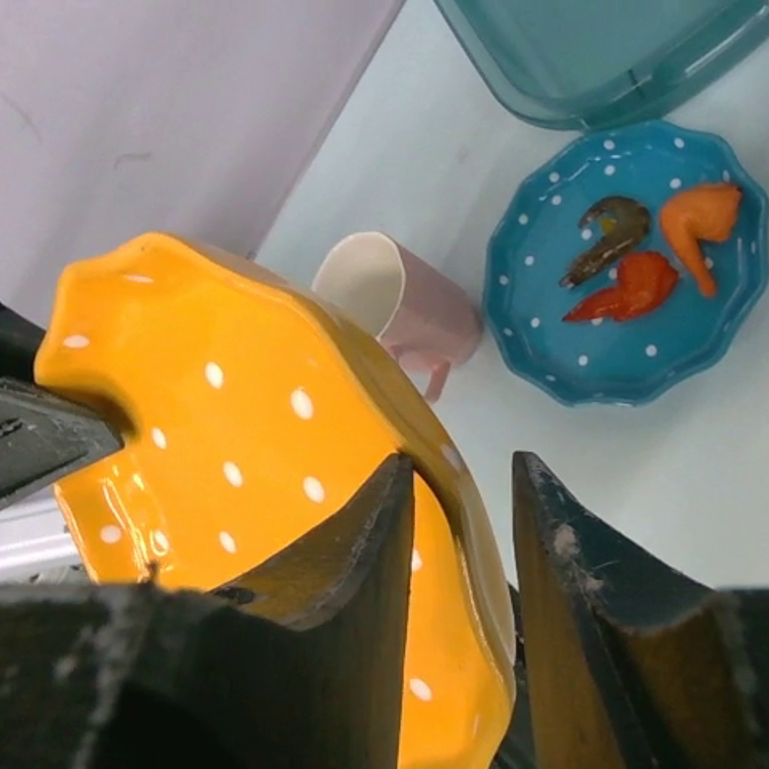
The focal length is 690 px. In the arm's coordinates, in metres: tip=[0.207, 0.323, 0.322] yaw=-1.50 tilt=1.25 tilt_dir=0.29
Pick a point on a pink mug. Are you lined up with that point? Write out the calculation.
Pink mug: pixel (398, 297)
Where the gripper would land if lowered straight down: (465, 466)
Offset right in the picture ≈ -0.197 m
Offset up in the picture ≈ 0.171 m
Picture right, in the arm's axes = (cos(yaw), sin(yaw)) = (cos(-1.50), sin(-1.50)) = (0.071, -0.997)
Picture up, in the arm's axes = (-sin(yaw), cos(yaw)) = (0.997, 0.071)
Move = offset right × picture right + offset up × picture up = -0.197 × (0.071, -0.997) + 0.171 × (0.997, 0.071) = (0.157, 0.209) m
Target = tip + move = (0.207, 0.323) + (0.157, 0.209) = (0.364, 0.532) m
Length of the move = √(0.157² + 0.209²) = 0.261 m
Lined up (within 0.02 m)? 0.261 ≥ 0.02, so no
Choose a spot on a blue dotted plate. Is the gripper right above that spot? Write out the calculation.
Blue dotted plate: pixel (609, 361)
Where the gripper would land if lowered straight down: (465, 466)
Offset right in the picture ≈ -0.077 m (as if seen from straight overhead; perspective puts the point's pixel right of the landing spot)
Offset up in the picture ≈ 0.125 m
Picture right, in the arm's axes = (cos(yaw), sin(yaw)) = (cos(-1.50), sin(-1.50)) = (0.071, -0.997)
Picture up, in the arm's axes = (-sin(yaw), cos(yaw)) = (0.997, 0.071)
Move = offset right × picture right + offset up × picture up = -0.077 × (0.071, -0.997) + 0.125 × (0.997, 0.071) = (0.119, 0.086) m
Target = tip + move = (0.207, 0.323) + (0.119, 0.086) = (0.326, 0.409) m
Length of the move = √(0.119² + 0.086²) = 0.147 m
Lined up (within 0.02 m)? 0.147 ≥ 0.02, so no
